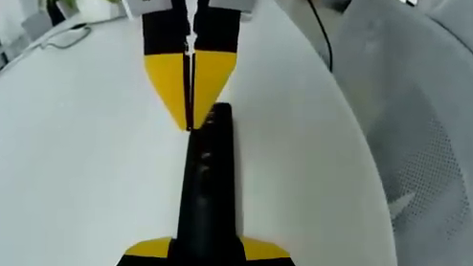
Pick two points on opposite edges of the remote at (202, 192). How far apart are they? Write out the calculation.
Actual size ≈ 3.6 cm
Endpoints: (182, 191), (235, 195)
Size in pixels = √((235 - 182)² + (195 - 191)²) = 53 px
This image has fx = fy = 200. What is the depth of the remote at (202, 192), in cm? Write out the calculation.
Depth = focal length · actual size / size in pixels = 200 · 3.6 / 53 = 13.6 cm
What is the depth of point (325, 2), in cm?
270.0
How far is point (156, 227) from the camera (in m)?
0.131
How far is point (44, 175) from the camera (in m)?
0.161
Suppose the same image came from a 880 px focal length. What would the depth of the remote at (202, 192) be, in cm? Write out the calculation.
Depth = focal length · actual size / size in pixels = 880 · 3.6 / 53 = 59.8 cm
